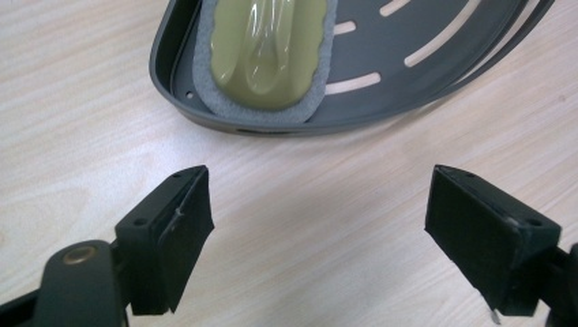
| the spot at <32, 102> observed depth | 17.5cm |
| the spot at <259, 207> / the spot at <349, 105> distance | 9.2cm |
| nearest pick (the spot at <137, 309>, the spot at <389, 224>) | the spot at <137, 309> |
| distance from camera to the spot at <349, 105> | 20.3cm |
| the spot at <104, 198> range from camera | 18.0cm |
